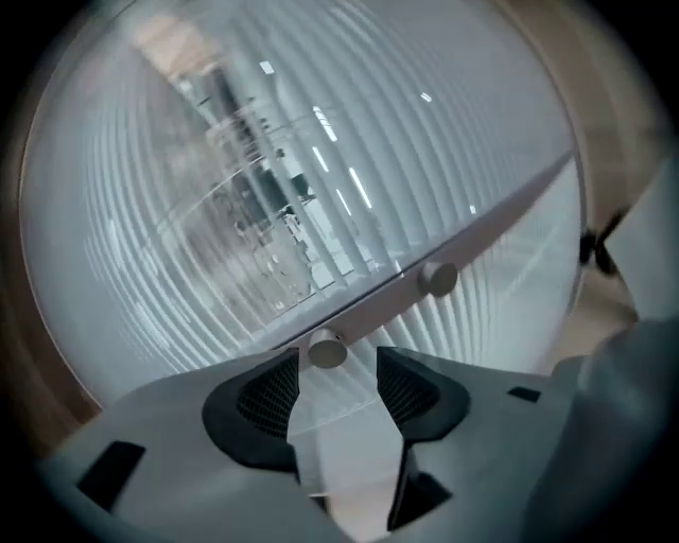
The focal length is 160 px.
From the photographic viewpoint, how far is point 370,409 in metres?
0.202

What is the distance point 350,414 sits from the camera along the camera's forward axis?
0.646 ft

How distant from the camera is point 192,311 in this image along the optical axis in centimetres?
12.3

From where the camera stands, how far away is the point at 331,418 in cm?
19.3
